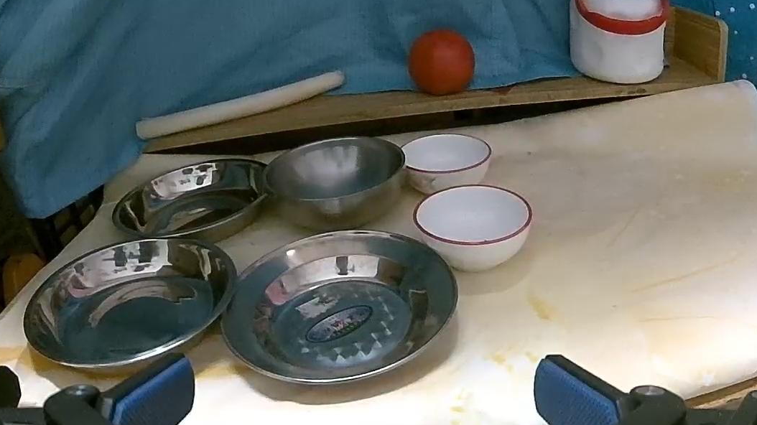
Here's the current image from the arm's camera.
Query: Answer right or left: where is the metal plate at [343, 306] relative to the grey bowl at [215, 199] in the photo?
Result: Right
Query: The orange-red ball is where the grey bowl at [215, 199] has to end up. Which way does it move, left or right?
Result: Right
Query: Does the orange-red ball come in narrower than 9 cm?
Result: Yes
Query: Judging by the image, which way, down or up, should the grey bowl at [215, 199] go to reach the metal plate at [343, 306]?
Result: Down
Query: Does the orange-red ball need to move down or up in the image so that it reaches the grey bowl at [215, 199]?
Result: Down
